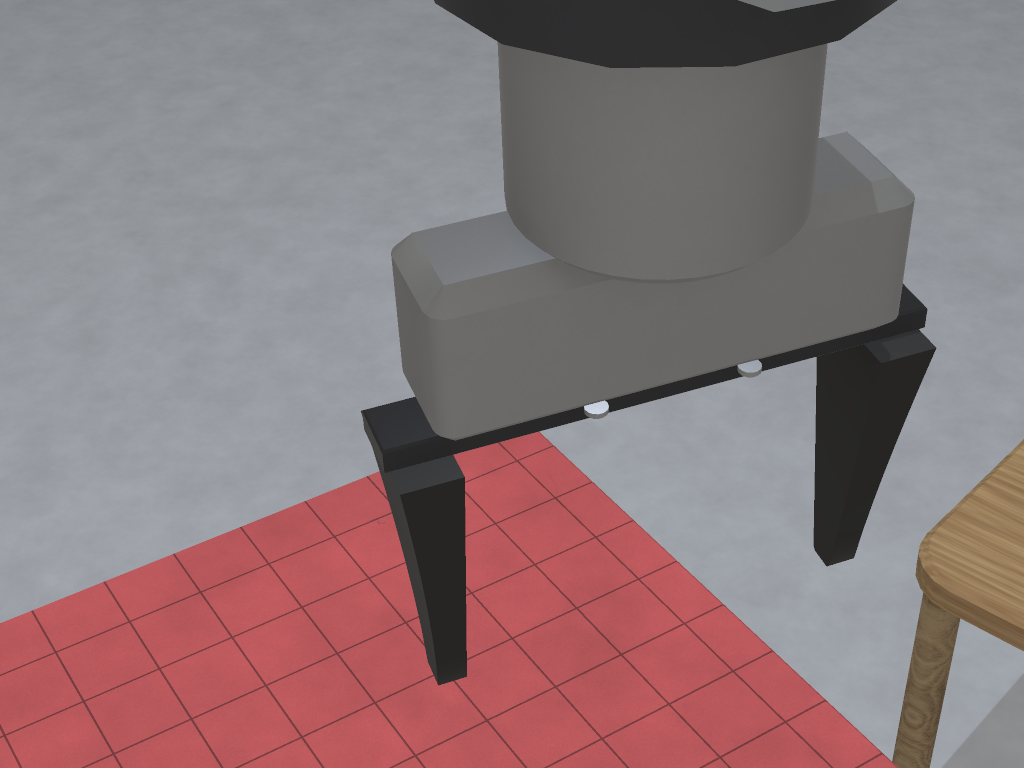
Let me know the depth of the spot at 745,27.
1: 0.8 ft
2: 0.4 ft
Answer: 1
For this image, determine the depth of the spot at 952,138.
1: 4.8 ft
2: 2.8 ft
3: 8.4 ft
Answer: 3
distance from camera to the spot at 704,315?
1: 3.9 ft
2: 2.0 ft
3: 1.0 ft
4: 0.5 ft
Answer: 3
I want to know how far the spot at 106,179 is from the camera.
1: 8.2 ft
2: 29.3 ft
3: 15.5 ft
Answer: 1
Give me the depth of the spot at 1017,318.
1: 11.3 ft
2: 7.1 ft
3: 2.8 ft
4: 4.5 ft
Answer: 2
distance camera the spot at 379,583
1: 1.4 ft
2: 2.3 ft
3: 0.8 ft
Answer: 2
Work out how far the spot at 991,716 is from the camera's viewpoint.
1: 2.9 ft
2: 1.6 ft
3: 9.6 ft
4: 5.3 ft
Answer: 4
